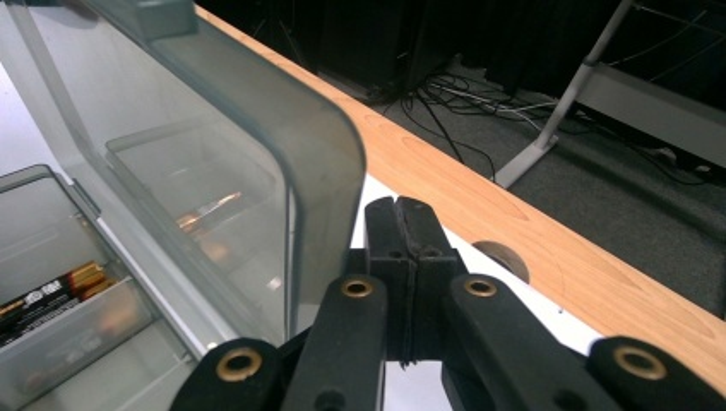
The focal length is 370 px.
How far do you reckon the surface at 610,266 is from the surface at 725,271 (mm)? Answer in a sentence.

distance from the surface at 610,266 to the surface at 725,271 is roughly 1379 millimetres

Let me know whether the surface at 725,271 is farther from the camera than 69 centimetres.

yes

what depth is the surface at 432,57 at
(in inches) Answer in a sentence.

The z-distance from the camera to the surface at 432,57 is 62.7 inches.

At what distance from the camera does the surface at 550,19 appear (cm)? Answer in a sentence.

The surface at 550,19 has a depth from the camera of 160.5 centimetres.

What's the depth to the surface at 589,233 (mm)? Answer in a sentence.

Along the camera's viewing axis, the surface at 589,233 is 1256 millimetres out.

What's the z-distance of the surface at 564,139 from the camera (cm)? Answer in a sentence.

The range from the camera to the surface at 564,139 is 162.9 centimetres.

